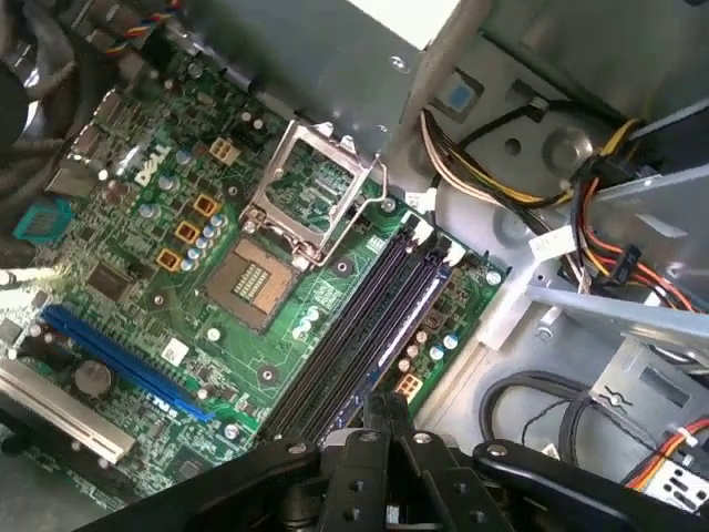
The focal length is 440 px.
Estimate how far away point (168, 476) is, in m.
0.251
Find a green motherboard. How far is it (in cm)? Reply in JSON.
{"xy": [156, 265], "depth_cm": 24.6}
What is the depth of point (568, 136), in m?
0.255
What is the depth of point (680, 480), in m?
0.251
